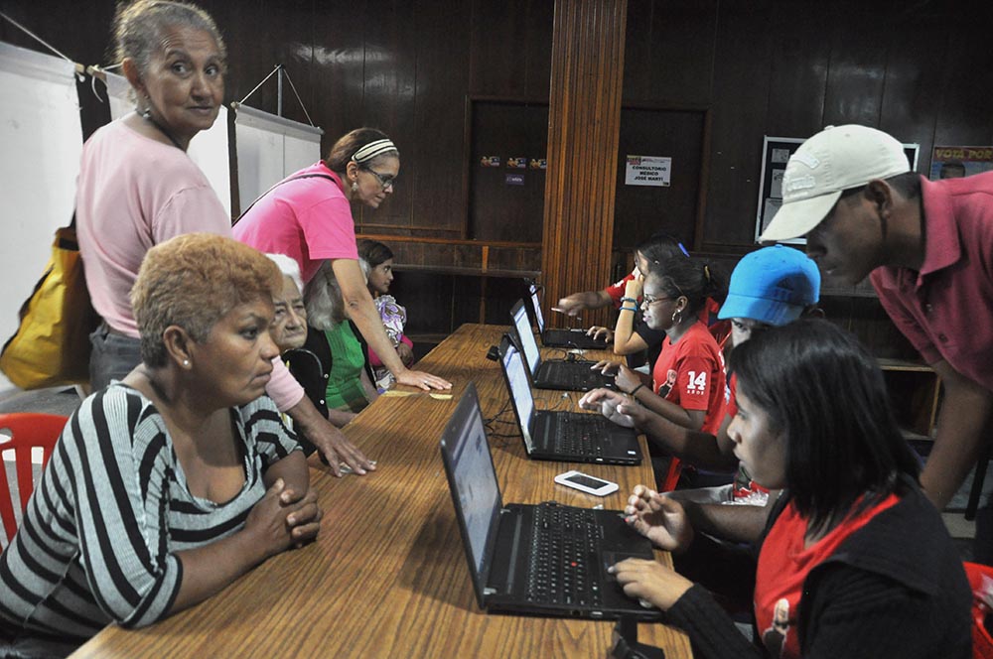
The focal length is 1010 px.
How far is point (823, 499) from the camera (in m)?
1.343
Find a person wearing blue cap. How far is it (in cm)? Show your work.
Pixel: (747, 313)
Endpoints: (677, 495), (784, 247)
Size in pixels = √((784 − 677)² + (495 − 247)²) = 270 px
Real size ≈ 57.3 cm
Distance = focal length × real size ÷ size in pixels = 1010 × 57.3 ÷ 270 = 214.3 cm
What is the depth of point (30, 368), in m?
1.871
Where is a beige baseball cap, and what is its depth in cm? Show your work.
Pixel: (830, 176)
Endpoints: (759, 239), (886, 134)
Size in pixels = √((886 − 759)² + (239 − 134)²) = 165 px
Real size ≈ 27.1 cm
Distance = focal length × real size ÷ size in pixels = 1010 × 27.1 ÷ 165 = 165.9 cm
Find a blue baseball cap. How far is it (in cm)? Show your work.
Pixel: (772, 286)
Endpoints: (721, 305), (817, 270)
Size in pixels = √((817 − 721)² + (305 − 270)²) = 102 px
Real size ≈ 21.4 cm
Distance = focal length × real size ÷ size in pixels = 1010 × 21.4 ÷ 102 = 211.9 cm
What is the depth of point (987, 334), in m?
1.727
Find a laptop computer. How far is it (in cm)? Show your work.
Pixel: (532, 538)
Endpoints: (441, 451), (653, 619)
Size in pixels = √((653 − 441)² + (619 − 451)²) = 270 px
Real size ≈ 40.8 cm
Distance = focal length × real size ÷ size in pixels = 1010 × 40.8 ÷ 270 = 152.6 cm
